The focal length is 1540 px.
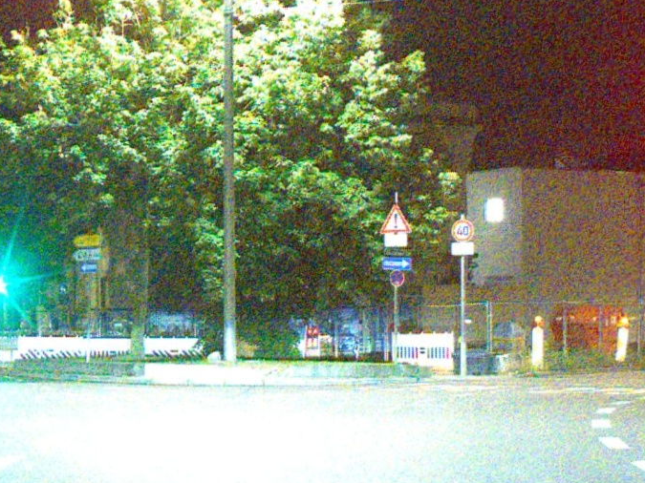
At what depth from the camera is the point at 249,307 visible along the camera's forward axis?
155 ft

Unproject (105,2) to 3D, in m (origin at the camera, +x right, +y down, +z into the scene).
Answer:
(-6.19, -6.54, 44.12)

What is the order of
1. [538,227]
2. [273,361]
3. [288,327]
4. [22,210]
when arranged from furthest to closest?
[538,227] → [22,210] → [288,327] → [273,361]

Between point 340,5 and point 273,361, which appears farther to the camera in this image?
point 340,5

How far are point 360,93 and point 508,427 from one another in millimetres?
24108

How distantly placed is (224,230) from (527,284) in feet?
107

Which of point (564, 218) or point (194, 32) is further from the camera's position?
point (564, 218)

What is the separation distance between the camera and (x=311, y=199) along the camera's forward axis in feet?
141

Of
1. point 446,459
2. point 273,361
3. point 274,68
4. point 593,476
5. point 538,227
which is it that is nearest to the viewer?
point 593,476

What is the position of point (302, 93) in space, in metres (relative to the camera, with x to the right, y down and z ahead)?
(-0.57, -3.89, 42.91)

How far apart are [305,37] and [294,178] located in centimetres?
400

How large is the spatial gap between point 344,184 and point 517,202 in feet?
105

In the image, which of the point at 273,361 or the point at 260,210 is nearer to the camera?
the point at 273,361

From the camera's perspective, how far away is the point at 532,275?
77238 millimetres

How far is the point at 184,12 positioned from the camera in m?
43.3

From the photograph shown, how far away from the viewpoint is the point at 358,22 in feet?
158

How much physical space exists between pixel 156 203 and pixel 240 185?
6.90m

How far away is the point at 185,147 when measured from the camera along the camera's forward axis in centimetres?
4069

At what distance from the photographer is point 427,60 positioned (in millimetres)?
48464

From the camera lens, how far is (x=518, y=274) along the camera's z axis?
7705 centimetres

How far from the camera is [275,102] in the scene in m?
42.0

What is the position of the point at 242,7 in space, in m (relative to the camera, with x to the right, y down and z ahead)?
(-2.36, -6.50, 45.42)

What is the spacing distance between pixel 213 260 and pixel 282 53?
6.90 meters
